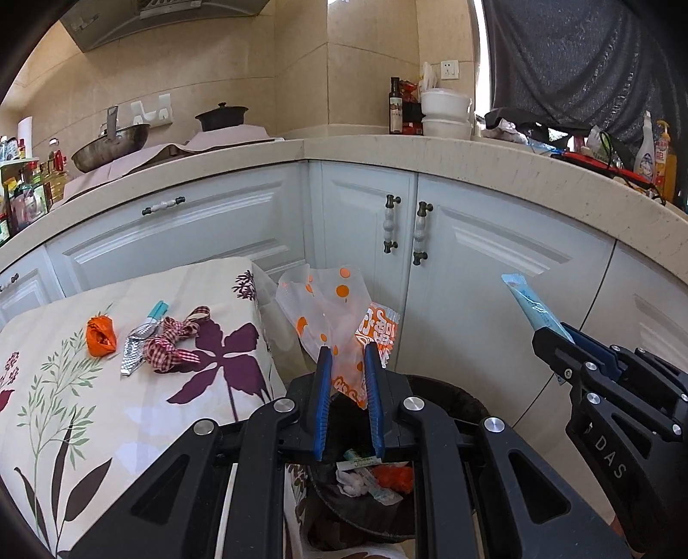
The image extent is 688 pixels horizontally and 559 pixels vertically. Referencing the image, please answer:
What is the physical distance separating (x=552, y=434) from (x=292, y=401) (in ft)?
1.63

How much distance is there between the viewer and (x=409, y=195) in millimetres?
449

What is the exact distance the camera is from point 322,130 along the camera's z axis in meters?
0.76

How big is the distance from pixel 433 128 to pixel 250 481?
0.93 meters

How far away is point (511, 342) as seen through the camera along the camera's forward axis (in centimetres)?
36.4

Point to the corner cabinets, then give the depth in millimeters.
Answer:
(366,224), 585 millimeters

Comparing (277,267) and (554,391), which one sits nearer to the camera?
(554,391)

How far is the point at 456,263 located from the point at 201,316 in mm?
386

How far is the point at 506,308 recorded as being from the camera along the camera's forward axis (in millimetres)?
358

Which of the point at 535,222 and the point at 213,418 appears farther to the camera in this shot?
the point at 535,222

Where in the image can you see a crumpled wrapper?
(101, 336)

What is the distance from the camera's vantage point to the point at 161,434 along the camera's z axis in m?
0.14

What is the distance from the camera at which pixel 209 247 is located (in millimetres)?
637

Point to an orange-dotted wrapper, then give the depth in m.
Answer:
(340, 318), 0.142 m

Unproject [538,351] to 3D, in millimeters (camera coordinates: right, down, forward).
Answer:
(109, 36, 120)

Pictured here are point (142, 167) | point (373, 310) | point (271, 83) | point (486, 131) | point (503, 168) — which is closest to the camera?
point (373, 310)

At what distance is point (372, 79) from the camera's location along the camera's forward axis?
72.2 centimetres

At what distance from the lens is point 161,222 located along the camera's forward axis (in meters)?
0.53

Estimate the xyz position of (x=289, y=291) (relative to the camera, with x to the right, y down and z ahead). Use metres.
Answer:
(-0.036, 0.002, 0.162)

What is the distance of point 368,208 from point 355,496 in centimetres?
56.3

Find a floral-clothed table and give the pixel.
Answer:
[86, 409]

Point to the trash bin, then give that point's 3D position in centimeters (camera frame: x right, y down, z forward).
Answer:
(456,400), at (17.4, 17.9, 37.0)
